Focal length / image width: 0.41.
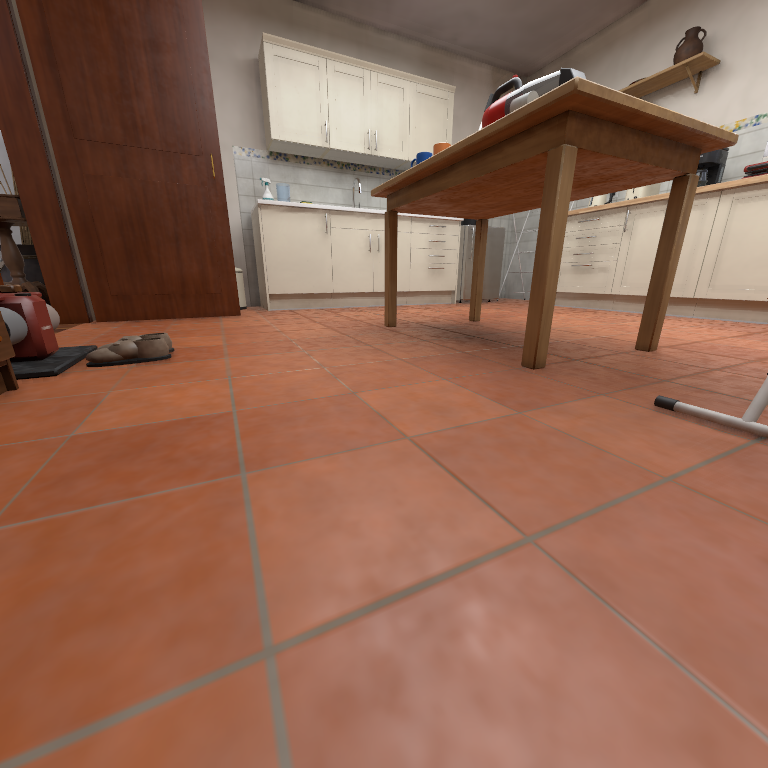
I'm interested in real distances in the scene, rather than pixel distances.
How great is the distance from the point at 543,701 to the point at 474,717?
0.180 feet

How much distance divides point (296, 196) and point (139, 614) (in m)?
3.853

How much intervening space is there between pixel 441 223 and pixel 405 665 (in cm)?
389.3

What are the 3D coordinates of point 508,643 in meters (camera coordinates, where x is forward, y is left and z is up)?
(0.294, -0.108, -0.225)

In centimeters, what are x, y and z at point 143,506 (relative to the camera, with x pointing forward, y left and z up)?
(46.9, 33.2, -16.9)

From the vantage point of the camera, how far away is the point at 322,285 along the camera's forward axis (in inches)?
127.86

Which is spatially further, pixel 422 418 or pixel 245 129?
pixel 245 129

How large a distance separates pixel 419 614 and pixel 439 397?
611 millimetres

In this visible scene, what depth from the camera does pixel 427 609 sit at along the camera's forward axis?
0.324m

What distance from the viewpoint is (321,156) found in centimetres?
340.4

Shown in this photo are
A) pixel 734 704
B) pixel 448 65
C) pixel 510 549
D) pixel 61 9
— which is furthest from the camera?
pixel 448 65

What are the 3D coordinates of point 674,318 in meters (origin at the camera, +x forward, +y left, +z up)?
(2.582, -2.208, 0.498)

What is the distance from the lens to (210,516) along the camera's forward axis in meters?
0.449

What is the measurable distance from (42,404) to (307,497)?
825mm

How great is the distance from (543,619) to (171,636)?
1.100 ft

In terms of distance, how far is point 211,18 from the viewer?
2832 millimetres

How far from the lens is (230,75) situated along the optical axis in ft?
9.789

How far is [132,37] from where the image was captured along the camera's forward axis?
2.006 metres

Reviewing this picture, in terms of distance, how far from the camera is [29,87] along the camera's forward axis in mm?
1919

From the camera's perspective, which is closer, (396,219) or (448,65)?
(396,219)

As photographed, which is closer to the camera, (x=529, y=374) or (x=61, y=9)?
(x=529, y=374)

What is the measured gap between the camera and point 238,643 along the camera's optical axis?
294 mm

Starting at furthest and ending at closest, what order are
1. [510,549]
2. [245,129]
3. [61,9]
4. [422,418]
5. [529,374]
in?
[245,129]
[61,9]
[529,374]
[422,418]
[510,549]
